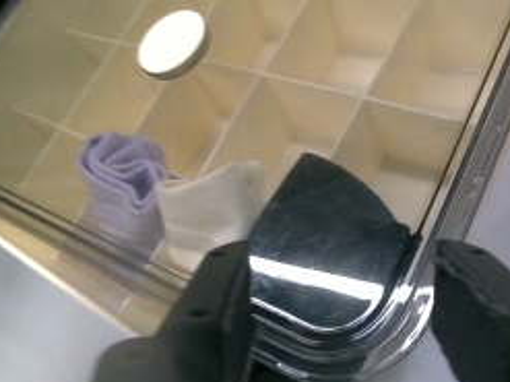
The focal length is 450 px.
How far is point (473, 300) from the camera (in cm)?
8.0
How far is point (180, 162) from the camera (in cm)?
26.7
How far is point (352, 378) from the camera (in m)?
0.12
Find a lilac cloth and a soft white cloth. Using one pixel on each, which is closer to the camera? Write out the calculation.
Lilac cloth: at (120, 160), depth ~ 19.8 cm
Soft white cloth: at (213, 203), depth ~ 16.9 cm
Depths: 16.9 < 19.8
Closer to the camera: soft white cloth
